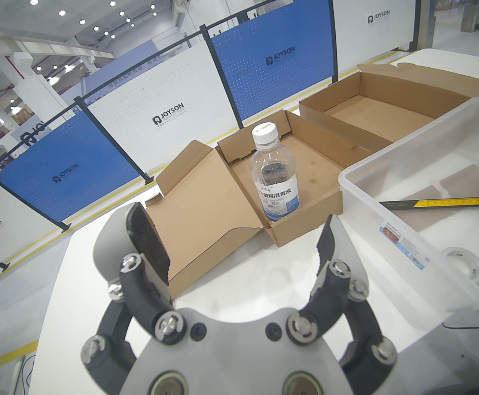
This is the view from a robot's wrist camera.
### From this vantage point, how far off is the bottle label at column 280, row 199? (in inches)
Looks like 10.6 in.

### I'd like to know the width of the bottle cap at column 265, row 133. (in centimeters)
Approximately 3.0 cm.

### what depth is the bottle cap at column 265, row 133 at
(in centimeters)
I'd estimate 21.0 cm.

